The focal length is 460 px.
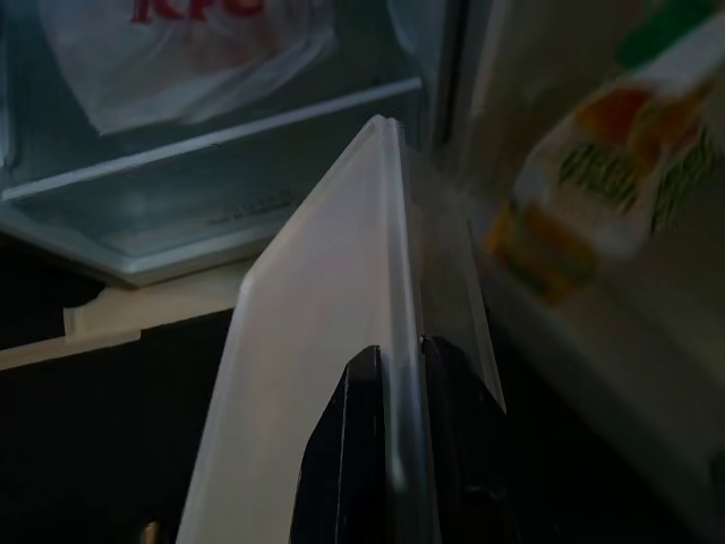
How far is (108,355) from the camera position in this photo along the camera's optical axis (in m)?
0.694

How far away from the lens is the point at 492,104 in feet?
0.948

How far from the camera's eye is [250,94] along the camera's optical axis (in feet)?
1.427

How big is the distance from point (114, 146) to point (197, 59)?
129mm

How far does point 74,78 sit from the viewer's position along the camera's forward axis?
40.8cm

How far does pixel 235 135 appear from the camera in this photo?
437 millimetres

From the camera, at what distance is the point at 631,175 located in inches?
7.39

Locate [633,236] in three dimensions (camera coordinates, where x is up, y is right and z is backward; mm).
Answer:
(15, 125, -207)

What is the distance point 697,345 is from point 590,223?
6.84 inches

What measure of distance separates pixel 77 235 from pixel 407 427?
58.8cm

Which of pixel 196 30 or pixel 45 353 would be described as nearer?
pixel 196 30

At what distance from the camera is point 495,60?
0.257 m

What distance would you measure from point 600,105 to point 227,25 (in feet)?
1.085

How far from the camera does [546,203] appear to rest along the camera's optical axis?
0.730ft

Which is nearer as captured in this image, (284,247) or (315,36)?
(284,247)

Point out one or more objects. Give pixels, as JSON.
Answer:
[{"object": "white translucent plastic lid", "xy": [330, 373]}]

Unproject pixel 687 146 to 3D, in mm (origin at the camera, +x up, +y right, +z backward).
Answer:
(49, 129, -179)

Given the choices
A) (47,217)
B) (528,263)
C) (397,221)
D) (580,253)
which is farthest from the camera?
(47,217)
